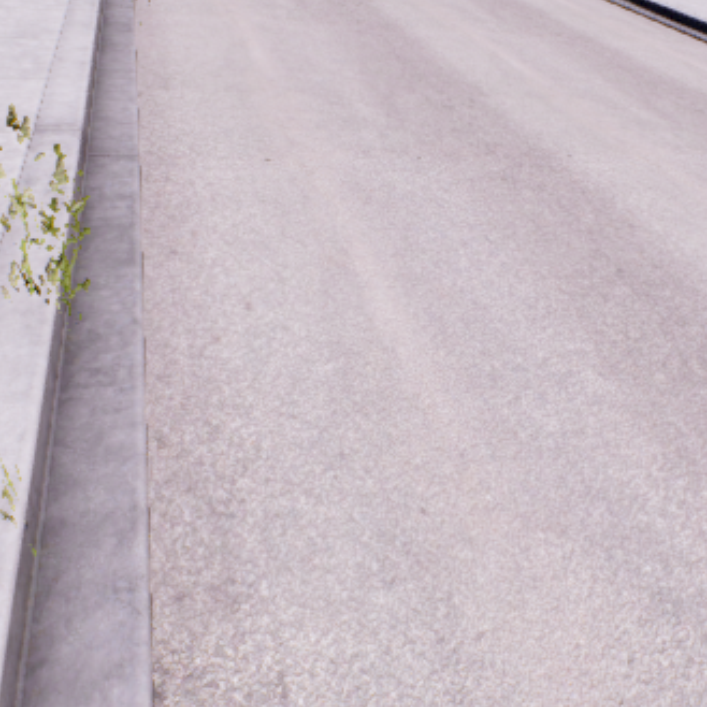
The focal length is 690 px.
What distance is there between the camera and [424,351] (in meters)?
4.16

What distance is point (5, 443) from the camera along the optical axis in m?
3.08

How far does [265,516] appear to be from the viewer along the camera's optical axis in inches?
125

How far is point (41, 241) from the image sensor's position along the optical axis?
4.35 meters

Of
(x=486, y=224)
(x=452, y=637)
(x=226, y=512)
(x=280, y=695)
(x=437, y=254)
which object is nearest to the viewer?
(x=280, y=695)

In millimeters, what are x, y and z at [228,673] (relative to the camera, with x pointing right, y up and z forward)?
(-422, -1132, 2614)

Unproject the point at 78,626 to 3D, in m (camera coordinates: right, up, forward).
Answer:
(-0.95, -0.96, 2.69)

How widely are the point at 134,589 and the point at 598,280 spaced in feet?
12.1

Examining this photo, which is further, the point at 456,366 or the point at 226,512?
the point at 456,366

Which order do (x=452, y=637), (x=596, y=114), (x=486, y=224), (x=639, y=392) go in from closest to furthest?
(x=452, y=637) → (x=639, y=392) → (x=486, y=224) → (x=596, y=114)

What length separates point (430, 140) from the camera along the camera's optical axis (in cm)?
703

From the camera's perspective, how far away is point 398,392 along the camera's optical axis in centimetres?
385

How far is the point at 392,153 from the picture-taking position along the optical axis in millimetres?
6664

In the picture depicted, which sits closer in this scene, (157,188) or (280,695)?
(280,695)

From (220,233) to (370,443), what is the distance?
2.37 metres

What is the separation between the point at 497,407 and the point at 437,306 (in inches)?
40.3

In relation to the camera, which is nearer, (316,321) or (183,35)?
(316,321)

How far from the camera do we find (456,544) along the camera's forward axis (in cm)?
305

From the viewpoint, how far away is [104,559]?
2.90 metres

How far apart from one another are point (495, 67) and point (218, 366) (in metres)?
7.60

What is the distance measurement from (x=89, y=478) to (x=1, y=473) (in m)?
0.37

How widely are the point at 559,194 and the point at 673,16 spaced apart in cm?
1110

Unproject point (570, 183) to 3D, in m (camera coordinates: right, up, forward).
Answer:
(2.12, 1.66, 6.39)
